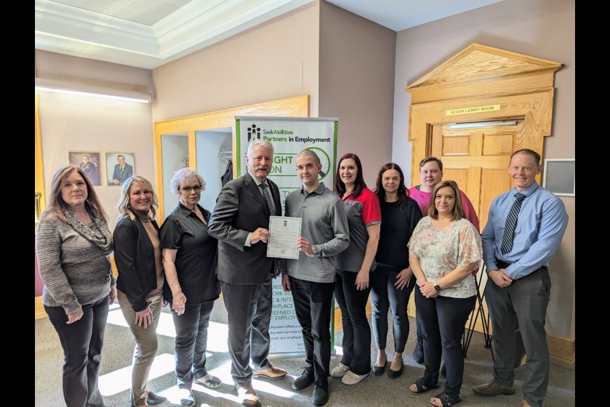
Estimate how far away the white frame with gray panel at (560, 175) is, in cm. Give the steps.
Opposite edges: (558, 158), (558, 196)
True size ≈ 32.3 cm
Size in pixels = 196 - 158 = 38 px
Focal length ≈ 370 px
Distance = focal length × true size / size in pixels = 370 × 32.3 / 38 = 314.5 cm
